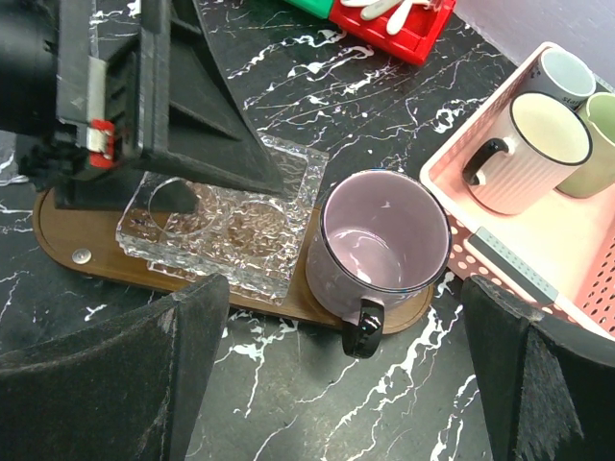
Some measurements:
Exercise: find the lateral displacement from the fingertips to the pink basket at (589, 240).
263 mm right

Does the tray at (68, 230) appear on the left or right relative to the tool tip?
left

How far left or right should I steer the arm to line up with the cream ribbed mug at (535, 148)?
158 mm right

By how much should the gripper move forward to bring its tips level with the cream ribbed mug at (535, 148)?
approximately 203 mm

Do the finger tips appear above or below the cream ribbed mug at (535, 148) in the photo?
below

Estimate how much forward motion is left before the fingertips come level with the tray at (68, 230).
approximately 112 mm

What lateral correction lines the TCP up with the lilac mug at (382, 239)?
24 mm right

